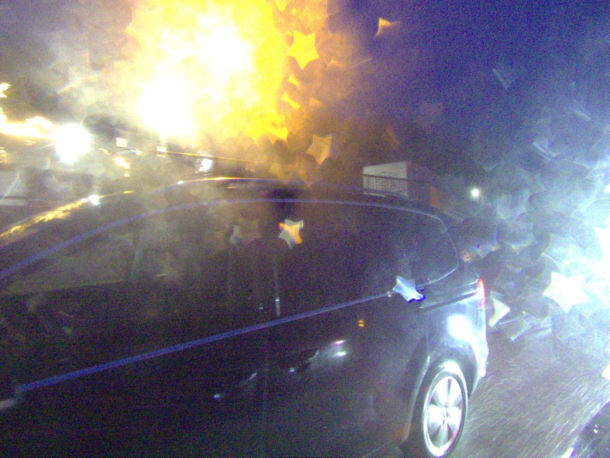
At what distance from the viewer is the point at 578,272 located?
11.7 meters

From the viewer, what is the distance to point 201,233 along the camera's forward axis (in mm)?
1604

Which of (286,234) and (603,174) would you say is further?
(603,174)

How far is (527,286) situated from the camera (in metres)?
8.96

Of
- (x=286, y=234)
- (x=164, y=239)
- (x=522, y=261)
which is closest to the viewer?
(x=164, y=239)

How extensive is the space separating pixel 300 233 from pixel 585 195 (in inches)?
1352

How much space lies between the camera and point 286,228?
1.77 meters

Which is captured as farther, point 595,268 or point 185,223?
point 595,268

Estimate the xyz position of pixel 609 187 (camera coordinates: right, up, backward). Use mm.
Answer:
(22285, 2955, -27689)

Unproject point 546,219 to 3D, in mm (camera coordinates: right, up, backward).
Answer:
(40867, 1596, -64029)

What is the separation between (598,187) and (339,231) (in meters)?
34.1

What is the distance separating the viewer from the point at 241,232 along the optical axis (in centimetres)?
178

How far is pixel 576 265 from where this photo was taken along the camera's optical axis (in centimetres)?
1396

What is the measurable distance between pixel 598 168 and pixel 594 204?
256cm

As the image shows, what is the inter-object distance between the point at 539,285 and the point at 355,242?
8.96 m

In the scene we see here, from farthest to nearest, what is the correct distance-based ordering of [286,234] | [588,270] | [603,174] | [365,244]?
[603,174] → [588,270] → [365,244] → [286,234]

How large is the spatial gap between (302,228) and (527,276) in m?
10.8

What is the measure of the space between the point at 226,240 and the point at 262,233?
0.83 feet

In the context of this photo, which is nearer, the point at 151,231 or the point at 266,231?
the point at 151,231

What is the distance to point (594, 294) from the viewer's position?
857 centimetres

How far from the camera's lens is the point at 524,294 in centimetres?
850

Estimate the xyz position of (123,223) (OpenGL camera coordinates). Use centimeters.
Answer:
(-65, 2, -136)

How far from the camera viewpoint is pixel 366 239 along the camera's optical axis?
8.05 feet
